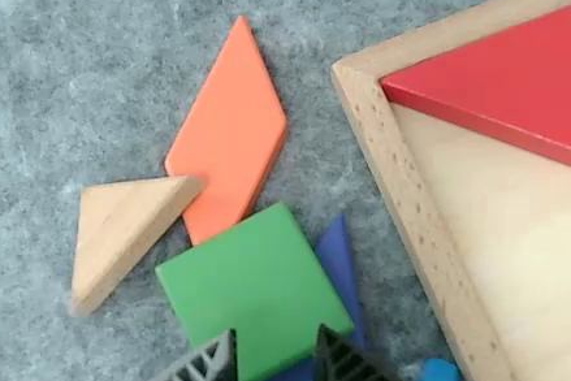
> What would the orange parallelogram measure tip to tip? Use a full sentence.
The overall length of the orange parallelogram works out to 1.9 inches.
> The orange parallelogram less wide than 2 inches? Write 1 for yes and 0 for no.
1
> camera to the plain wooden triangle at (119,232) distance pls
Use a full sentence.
Relative to the camera, the plain wooden triangle at (119,232) sits at a depth of 6.0 inches.
